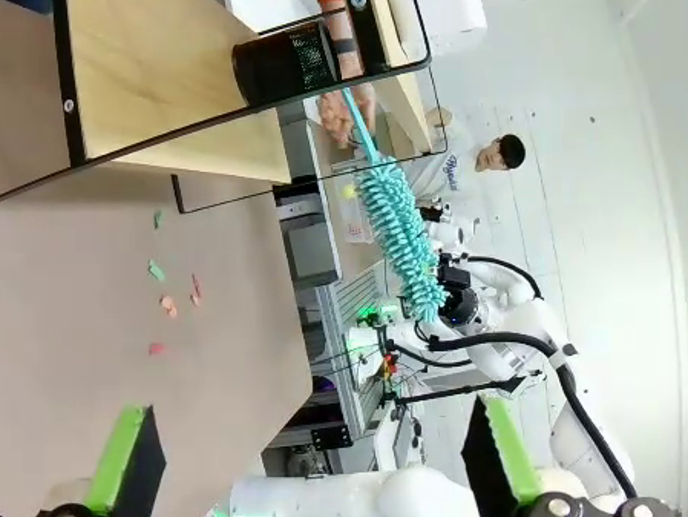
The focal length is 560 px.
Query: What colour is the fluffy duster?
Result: Turquoise
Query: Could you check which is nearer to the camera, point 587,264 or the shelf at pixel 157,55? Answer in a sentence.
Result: For point 587,264 versus the shelf at pixel 157,55, closer to the camera is the shelf at pixel 157,55.
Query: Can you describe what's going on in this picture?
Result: This is a sideways view of a bright, white-walled lab or workshop, with two green-and-black gripper fingers at the edge of the frame. Someone's hand holds a fluffy cleaning tool near a wooden shelf unit with a black frame, and small colourful scraps lie on a brown surface. White robot arms with black cables and a dark-haired person in a pale top can be seen in the background.
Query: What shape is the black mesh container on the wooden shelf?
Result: It looks like a cylinder, like a round pen cup.
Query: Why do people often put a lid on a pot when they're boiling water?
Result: The lid traps heat, so the water boils sooner and uses less energy.
